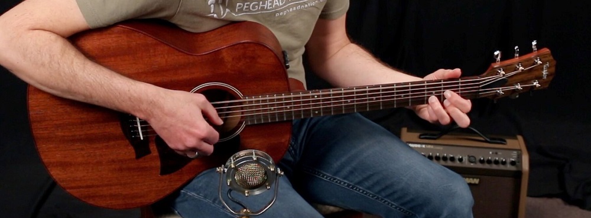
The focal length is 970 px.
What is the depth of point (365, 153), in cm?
192.6
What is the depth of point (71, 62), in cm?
171.1
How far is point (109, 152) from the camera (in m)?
1.805
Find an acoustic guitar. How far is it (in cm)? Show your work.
Position in the image: (233, 92)
Edge pixels: (31, 127), (552, 60)
Size in pixels = sqrt((552 - 31)^2 + (127 - 60)^2) = 525 px
True size ≈ 98.9 cm
Distance = focal length * true size / size in pixels = 970 * 98.9 / 525 = 182.7 cm
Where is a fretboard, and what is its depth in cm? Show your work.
Position in the image: (350, 100)
Edge pixels: (242, 110), (478, 85)
Size in pixels = sqrt((478 - 242)^2 + (110 - 85)^2) = 237 px
True size ≈ 46.8 cm
Distance = focal length * true size / size in pixels = 970 * 46.8 / 237 = 191.5 cm
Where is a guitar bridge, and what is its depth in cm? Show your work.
Position in the image: (135, 134)
Edge pixels: (125, 113), (145, 155)
Size in pixels = sqrt((145 - 125)^2 + (155 - 113)^2) = 47 px
True size ≈ 8.7 cm
Distance = focal length * true size / size in pixels = 970 * 8.7 / 47 = 179.6 cm
